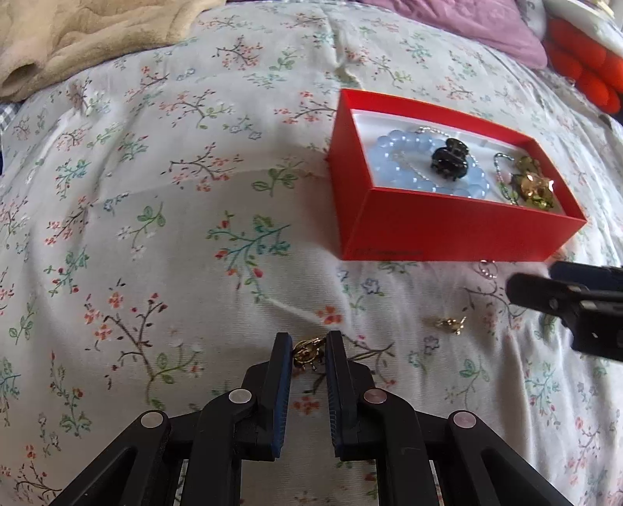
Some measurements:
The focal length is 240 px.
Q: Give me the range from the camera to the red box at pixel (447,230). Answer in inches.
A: 5.4
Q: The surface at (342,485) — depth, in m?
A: 0.099
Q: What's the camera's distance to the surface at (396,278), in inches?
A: 6.1
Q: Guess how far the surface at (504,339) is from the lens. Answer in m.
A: 0.143
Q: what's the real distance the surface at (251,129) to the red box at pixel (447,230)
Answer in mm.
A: 157
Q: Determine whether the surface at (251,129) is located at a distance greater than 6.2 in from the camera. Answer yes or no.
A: Yes.
